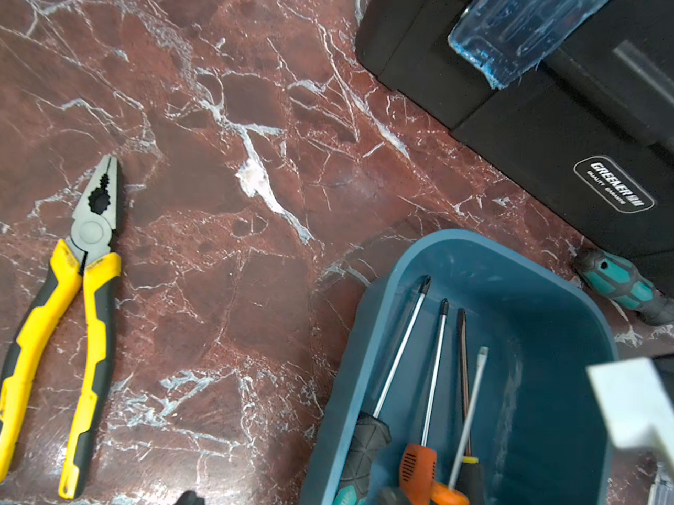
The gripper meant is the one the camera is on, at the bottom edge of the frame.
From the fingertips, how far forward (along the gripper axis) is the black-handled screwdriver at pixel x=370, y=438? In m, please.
0.093
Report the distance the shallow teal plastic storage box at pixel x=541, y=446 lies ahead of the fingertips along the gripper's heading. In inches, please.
4.3
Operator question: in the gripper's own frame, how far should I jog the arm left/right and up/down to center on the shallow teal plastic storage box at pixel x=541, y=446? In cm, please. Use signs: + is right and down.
+17.1, +10.1
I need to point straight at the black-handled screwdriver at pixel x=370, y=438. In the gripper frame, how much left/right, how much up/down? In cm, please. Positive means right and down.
+4.8, +7.5
